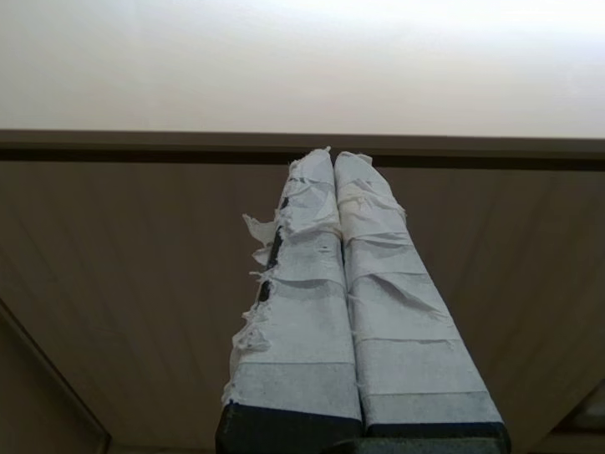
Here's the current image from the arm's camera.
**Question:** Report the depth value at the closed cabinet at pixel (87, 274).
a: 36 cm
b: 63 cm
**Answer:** b: 63 cm

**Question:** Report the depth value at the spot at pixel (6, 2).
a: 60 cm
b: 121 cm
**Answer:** a: 60 cm

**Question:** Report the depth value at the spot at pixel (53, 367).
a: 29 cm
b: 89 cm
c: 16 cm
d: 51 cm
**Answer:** b: 89 cm

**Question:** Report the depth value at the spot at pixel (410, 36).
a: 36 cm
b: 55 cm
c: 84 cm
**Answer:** b: 55 cm

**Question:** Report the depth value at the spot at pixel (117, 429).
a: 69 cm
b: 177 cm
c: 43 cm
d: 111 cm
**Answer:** d: 111 cm

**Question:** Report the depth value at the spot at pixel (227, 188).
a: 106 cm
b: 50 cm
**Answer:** b: 50 cm

